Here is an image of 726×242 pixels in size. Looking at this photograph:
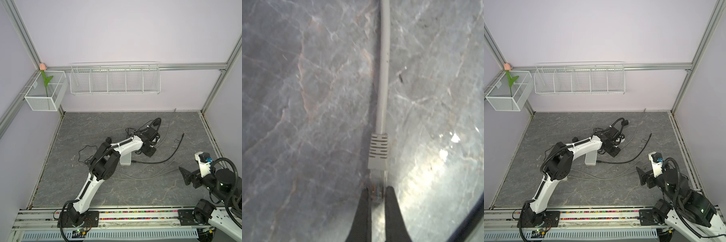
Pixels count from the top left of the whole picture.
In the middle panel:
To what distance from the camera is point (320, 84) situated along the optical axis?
95 millimetres

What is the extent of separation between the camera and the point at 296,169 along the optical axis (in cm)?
10.0

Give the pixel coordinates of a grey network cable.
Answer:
(384, 73)

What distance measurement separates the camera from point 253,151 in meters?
0.099

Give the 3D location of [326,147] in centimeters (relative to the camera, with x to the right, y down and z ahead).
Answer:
(-2.5, 1.7, 9.8)

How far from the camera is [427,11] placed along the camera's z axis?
3.51 inches

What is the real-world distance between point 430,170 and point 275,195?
0.112m

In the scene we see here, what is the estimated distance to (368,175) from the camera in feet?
0.325

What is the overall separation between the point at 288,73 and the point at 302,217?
94 millimetres

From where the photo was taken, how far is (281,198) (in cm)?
10.2

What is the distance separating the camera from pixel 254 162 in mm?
100

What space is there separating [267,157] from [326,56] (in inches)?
2.97

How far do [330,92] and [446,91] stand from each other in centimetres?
8.2

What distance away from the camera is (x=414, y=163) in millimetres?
97

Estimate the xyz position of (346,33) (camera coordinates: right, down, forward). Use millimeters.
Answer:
(-11, -55, 92)
